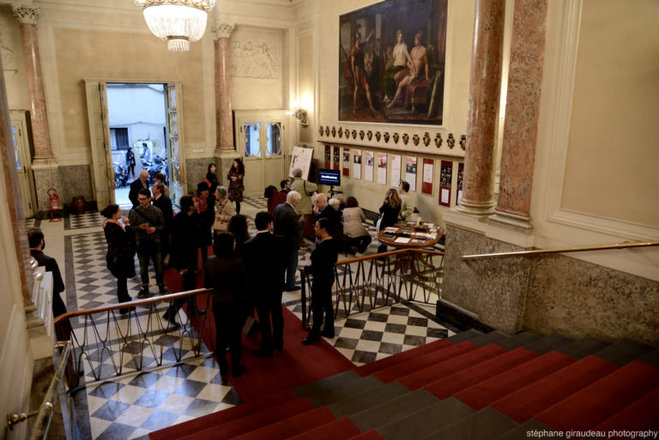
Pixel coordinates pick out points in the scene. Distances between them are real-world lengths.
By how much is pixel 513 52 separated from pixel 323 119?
30.9 ft

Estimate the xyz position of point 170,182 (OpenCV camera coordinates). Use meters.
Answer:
(-5.28, -1.25, 15.23)

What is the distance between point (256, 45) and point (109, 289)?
388 inches

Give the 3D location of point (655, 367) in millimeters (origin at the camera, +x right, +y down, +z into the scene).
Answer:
(2342, 1059, 3295)

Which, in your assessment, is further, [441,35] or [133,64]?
[133,64]

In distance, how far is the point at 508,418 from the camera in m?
2.86

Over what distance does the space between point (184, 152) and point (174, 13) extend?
6783 millimetres

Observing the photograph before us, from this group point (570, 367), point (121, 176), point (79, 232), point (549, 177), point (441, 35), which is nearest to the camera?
point (570, 367)

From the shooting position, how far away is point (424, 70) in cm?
969

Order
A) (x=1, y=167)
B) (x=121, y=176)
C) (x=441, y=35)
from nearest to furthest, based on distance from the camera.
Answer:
(x=1, y=167) < (x=441, y=35) < (x=121, y=176)

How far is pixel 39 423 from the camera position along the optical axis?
2029mm

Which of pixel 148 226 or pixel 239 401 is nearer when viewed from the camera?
pixel 239 401

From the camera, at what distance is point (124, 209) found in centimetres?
1331

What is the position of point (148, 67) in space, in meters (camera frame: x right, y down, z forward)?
(-5.23, -4.43, 13.31)

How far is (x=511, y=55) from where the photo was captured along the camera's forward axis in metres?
4.66

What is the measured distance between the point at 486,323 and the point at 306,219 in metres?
4.97

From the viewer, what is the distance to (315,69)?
13750 mm

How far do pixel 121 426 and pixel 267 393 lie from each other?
1.35 meters

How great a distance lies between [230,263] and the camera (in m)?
4.57

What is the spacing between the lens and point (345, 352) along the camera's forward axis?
549 centimetres

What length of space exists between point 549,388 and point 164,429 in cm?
306

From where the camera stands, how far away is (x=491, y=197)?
5488 millimetres

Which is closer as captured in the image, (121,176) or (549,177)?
(549,177)
